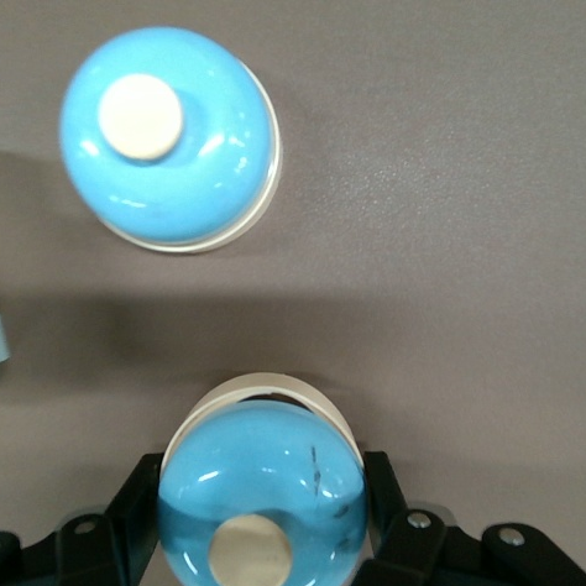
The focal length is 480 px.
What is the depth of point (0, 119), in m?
0.153
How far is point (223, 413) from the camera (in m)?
0.135
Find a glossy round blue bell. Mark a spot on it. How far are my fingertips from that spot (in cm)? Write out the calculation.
Where the fingertips would meet: pixel (264, 472), depth ≈ 16.4 cm
Glossy round blue bell: pixel (171, 129), depth ≈ 11.4 cm
Forward = object depth - fingertip depth = 11.4 - 16.4 = -5.0 cm
Right of the fingertips ≈ -1.9 cm
Down from the fingertips ≈ -10.0 cm
Straight-line distance = √(forward² + right² + down²) = √((-5.0)² + (-1.9)² + (-10.0)²) = 11.3 cm
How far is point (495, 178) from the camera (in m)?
0.153
